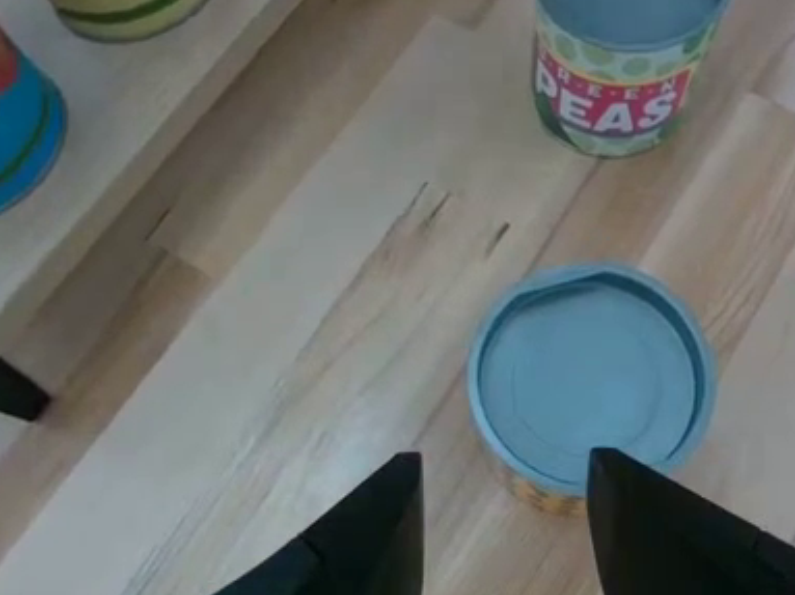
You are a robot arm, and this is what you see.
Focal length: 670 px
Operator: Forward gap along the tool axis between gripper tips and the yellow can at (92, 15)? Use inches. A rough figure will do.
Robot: 6 in more.
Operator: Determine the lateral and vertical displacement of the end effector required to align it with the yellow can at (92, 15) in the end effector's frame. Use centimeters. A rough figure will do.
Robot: It's 13 cm left and 9 cm up.
